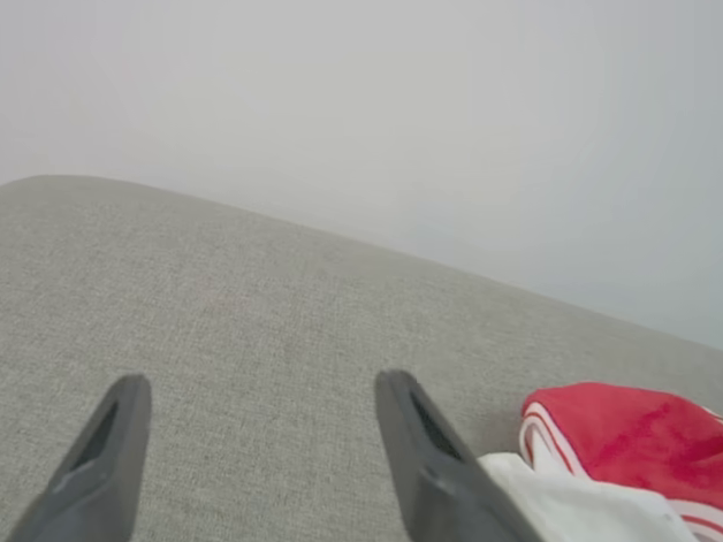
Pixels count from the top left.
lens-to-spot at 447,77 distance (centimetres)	56.0
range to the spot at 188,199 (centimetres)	46.0
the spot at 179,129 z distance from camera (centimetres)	58.0
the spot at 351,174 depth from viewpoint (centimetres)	59.8
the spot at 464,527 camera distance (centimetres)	7.2
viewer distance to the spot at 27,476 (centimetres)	19.6
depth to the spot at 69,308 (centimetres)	28.8
